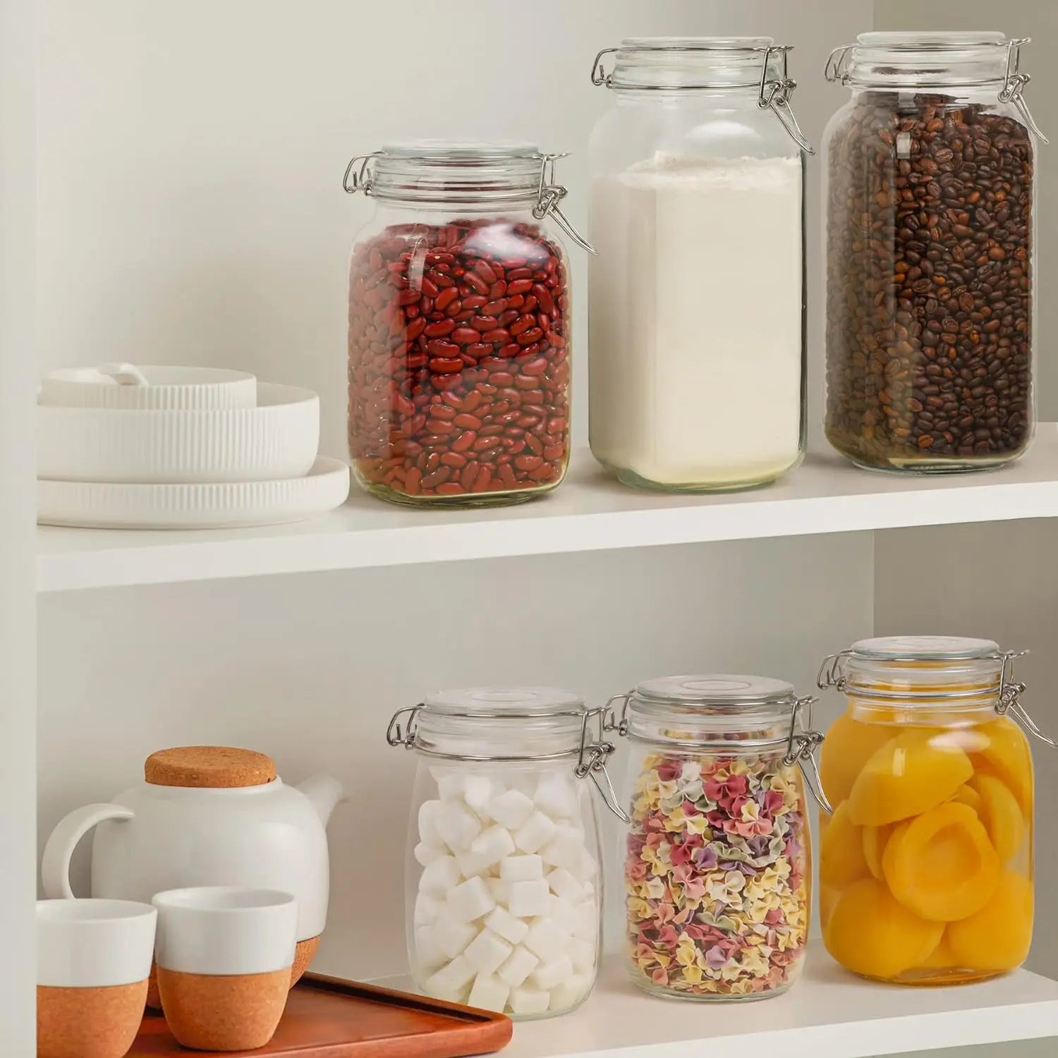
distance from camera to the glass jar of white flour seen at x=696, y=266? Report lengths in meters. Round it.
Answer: 1.6 m
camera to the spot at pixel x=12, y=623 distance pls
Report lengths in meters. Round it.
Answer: 1.4 m
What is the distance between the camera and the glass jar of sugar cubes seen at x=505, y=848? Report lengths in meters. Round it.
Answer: 1.6 m
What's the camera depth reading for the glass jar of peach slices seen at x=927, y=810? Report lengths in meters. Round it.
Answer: 1.6 m
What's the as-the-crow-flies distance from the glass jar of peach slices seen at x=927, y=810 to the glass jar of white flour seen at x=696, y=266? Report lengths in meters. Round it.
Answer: 0.3 m
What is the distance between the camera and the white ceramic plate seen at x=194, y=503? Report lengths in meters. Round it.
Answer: 1.5 m
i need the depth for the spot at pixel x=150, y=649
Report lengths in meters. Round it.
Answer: 1.7 m
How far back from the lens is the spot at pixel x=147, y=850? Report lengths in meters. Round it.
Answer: 1.6 m
